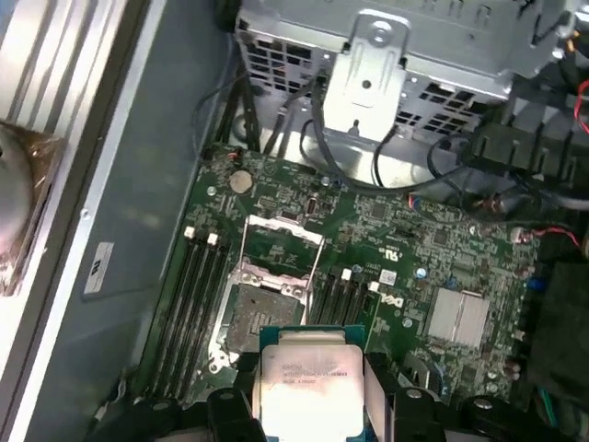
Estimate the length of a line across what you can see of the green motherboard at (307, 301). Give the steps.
True span ≈ 30.1 cm
Edge pixels: (169, 267), (510, 352)
Apparent span = √((510 − 169)² + (352 − 267)²) = 351 px
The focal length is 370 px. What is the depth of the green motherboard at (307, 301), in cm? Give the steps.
Depth = focal length × true span / apparent span = 370 × 30.1 / 351 = 31.7 cm
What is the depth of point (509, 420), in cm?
9.8
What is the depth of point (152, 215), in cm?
26.3
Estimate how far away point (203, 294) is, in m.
0.314
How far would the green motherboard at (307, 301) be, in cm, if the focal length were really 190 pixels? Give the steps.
Depth = focal length × true span / apparent span = 190 × 30.1 / 351 = 16.3 cm
